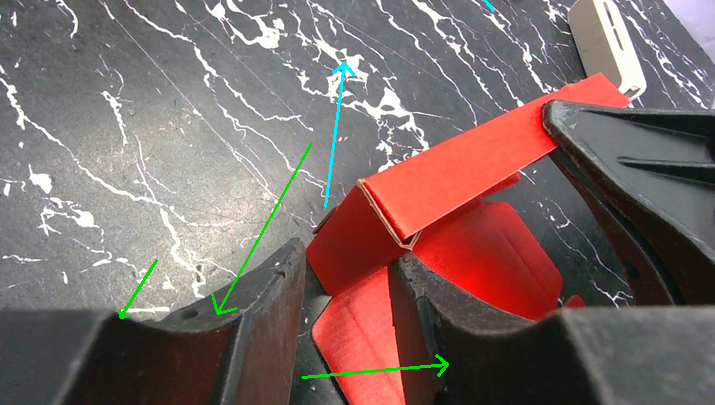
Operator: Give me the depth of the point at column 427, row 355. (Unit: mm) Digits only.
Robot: 70
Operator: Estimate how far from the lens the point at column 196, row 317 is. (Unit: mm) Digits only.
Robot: 72
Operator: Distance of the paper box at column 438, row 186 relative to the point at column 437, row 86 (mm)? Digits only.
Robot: 153
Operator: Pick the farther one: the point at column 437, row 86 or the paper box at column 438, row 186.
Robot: point at column 437, row 86
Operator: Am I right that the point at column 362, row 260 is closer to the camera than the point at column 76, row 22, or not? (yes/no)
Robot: Yes
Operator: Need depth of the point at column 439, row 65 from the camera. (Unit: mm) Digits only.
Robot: 263
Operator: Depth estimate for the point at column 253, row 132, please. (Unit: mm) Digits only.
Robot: 189
